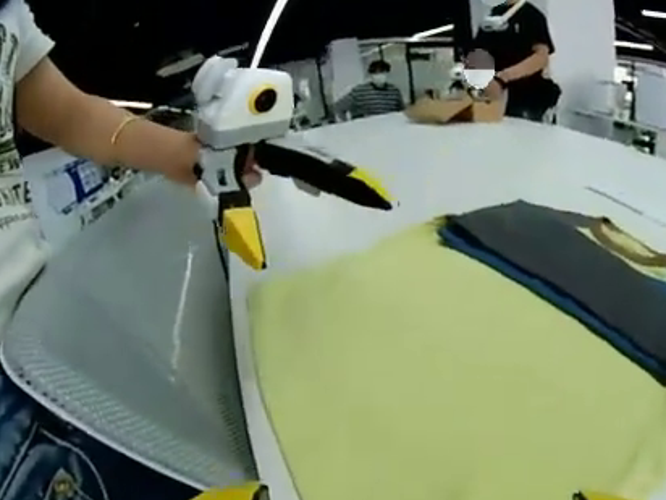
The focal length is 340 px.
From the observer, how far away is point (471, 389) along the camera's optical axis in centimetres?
19.3

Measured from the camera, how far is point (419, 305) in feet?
0.929

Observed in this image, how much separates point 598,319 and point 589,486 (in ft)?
0.491

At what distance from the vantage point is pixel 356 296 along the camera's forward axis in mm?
315

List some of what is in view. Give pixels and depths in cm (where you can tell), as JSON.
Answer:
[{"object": "cardboard box", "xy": [446, 110], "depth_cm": 121.6}, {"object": "garment", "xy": [608, 296], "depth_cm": 22.7}, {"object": "mat", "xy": [430, 403], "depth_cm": 19.2}, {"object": "grey mesh chair", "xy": [123, 335]}]

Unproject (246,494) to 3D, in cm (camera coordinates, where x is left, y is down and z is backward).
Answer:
(3.1, 7.0, -8.3)

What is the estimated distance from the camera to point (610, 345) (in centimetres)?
18.7

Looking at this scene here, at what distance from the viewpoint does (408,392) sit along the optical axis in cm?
20.5

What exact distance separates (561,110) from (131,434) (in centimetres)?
302.7

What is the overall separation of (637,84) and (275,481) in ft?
8.999

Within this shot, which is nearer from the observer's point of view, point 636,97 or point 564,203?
point 564,203

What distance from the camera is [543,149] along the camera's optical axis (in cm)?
74.7

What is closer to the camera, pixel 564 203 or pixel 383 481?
pixel 383 481

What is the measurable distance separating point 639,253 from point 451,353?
0.270m

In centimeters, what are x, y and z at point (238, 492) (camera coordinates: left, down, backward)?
(3.4, 7.0, -8.4)

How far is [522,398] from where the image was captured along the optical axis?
174 millimetres

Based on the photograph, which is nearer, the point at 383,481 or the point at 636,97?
the point at 383,481

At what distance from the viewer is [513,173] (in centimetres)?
57.3
